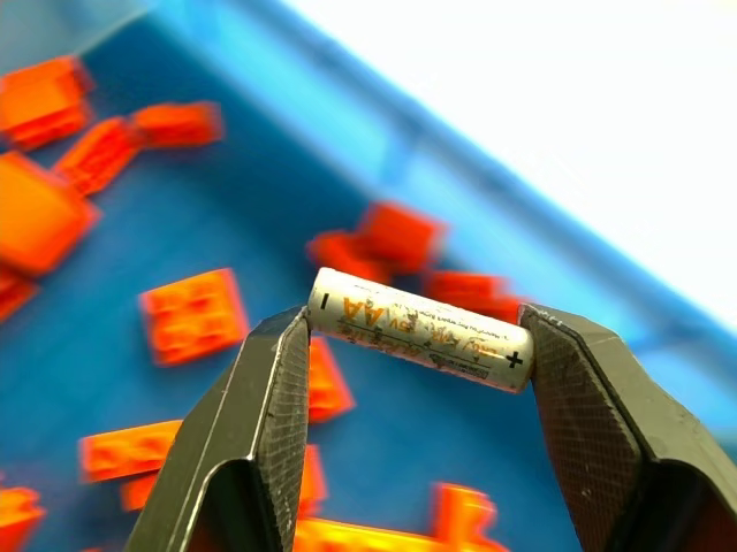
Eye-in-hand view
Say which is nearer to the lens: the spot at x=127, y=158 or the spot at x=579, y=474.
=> The spot at x=579, y=474
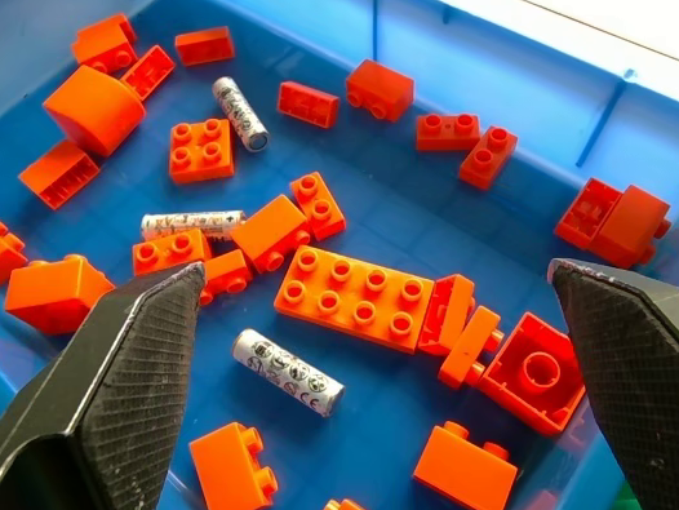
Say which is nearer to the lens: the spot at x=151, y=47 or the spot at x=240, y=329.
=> The spot at x=240, y=329
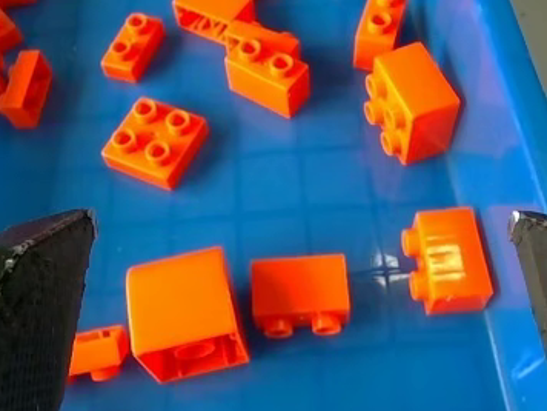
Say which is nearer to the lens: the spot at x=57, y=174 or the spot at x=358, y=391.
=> The spot at x=358, y=391
